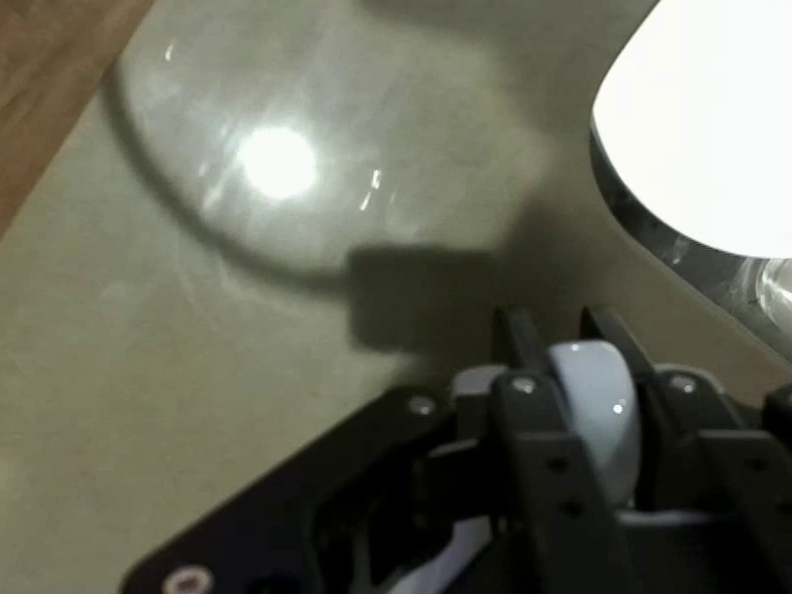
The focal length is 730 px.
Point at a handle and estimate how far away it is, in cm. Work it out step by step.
Pixel: (601, 401)
Edge pixels: (581, 340), (633, 495)
Size in the image = sqrt((633 - 581)**2 + (495 - 340)**2) = 163 px
Real size ~ 3.0 cm
Depth = focal length * real size / size in the image = 730 * 3.0 / 163 = 13.4 cm
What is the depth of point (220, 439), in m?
0.199
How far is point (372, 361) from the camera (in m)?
0.195
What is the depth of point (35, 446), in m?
0.198
